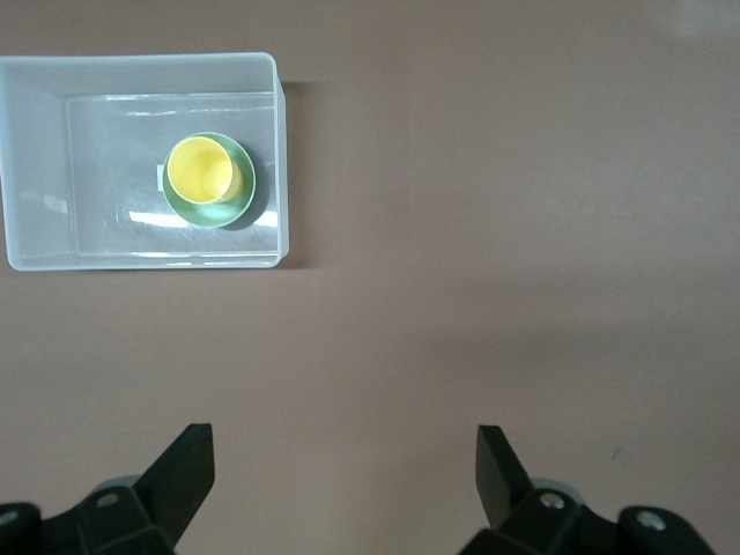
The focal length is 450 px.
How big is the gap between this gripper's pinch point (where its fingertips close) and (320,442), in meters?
0.507

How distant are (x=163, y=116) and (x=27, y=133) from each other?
157 millimetres

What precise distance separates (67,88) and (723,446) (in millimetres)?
1025

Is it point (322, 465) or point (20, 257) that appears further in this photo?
point (322, 465)

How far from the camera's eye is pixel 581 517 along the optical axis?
100 millimetres

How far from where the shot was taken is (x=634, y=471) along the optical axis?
2.104ft

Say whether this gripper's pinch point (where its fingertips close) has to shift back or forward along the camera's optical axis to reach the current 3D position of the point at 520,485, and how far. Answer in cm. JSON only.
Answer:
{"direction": "back", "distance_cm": 4.9}

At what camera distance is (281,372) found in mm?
630

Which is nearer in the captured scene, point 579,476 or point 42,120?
point 42,120

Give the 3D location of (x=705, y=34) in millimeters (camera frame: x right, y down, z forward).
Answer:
(439, -329, 589)

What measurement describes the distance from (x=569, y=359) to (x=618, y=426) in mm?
123

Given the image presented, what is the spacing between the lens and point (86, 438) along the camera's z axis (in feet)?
2.096

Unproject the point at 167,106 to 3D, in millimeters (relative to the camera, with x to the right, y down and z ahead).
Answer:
(-279, -237, 600)

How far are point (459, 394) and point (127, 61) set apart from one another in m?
0.587

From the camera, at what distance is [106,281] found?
24.40 inches

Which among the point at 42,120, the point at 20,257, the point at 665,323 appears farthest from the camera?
the point at 665,323

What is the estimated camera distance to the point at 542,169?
0.605m

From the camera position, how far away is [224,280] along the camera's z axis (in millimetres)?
620

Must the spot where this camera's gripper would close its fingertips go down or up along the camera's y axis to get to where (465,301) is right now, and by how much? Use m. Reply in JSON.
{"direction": "up", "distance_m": 0.036}

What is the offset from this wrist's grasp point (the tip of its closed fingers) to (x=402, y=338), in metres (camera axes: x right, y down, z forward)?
(0.051, 0.015, 0.461)

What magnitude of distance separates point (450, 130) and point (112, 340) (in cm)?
55.1

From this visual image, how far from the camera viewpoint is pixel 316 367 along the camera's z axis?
0.629 m

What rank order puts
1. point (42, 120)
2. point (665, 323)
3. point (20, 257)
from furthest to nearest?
point (665, 323) → point (42, 120) → point (20, 257)

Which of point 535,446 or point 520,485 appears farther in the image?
point 535,446

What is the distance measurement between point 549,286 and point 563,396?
15.8 centimetres

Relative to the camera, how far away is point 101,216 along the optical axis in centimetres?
61.3

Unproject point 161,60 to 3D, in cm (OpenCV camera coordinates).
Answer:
(-24.0, -25.1, 50.3)
